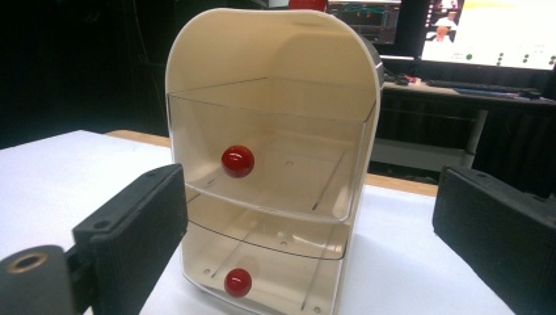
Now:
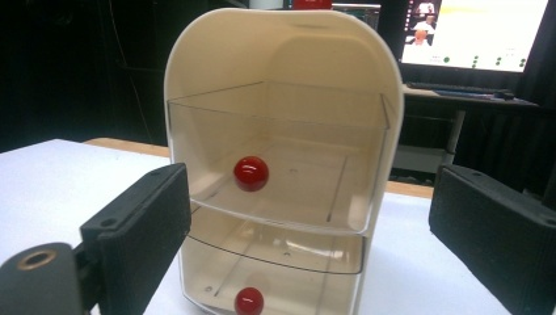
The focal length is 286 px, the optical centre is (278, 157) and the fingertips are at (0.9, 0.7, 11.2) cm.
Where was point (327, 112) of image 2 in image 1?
[327, 107]
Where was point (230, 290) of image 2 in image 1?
[224, 272]
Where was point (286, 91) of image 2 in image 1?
[289, 86]
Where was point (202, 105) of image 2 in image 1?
[203, 99]
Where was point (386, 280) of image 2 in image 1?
[381, 273]
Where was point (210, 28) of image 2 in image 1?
[209, 26]
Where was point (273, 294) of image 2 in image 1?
[265, 278]
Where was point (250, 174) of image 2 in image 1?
[236, 161]
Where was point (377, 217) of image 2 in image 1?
[357, 206]
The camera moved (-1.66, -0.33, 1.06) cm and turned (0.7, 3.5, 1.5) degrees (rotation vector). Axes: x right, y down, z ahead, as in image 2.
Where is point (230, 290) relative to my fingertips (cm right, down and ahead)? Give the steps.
In image 1: (224, 272)
Lens distortion: small
With the camera's turn undone = (224, 272) rotated by (-0.7, -3.5, -1.5) degrees = (209, 279)
Parallax in x = 209 - 230 = -21 px
Pixels from centre = 209 - 278 = -69 px
Depth = (focal length * move right - pixels from centre * move ahead) / parallax = (286 * (-1.66) - (-69) * 1.06) / (-21) = (-474.76 - (-73.14)) / (-21) = -401.62 / (-21) = 19.1 cm
Right of the camera = (x - centre x) * depth / focal length = (230 - 278) * 19.1 / 286 = -3.2 cm
Down from the camera = (y - centre y) * depth / focal length = (290 - 157) * 19.1 / 286 = 8.9 cm
Offset = (right, down, depth) - fingertips = (-3.2, 8.9, 19.1) - (0.9, 0.7, 11.2) = (-4.1, 8.2, 7.9) cm
Between the fingers? no
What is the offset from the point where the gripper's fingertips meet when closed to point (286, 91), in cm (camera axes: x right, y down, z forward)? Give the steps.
In image 1: (289, 86)
Lens distortion: small
With the camera's turn undone = (289, 86) rotated by (-0.7, -3.5, -1.5) degrees = (270, 90)
Parallax in x = 270 - 286 = -16 px
Pixels from centre = 270 - 278 = -8 px
Depth = (focal length * move right - pixels from centre * move ahead) / parallax = (286 * (-1.66) - (-8) * 1.06) / (-16) = (-474.76 - (-8.48)) / (-16) = -466.28 / (-16) = 29.1 cm
Right of the camera = (x - centre x) * depth / focal length = (286 - 278) * 29.1 / 286 = 0.8 cm
Down from the camera = (y - centre y) * depth / focal length = (91 - 157) * 29.1 / 286 = -6.7 cm
Offset = (right, down, depth) - fingertips = (0.8, -6.7, 29.1) - (0.9, 0.7, 11.2) = (-0.1, -7.4, 17.9) cm
Between the fingers? no
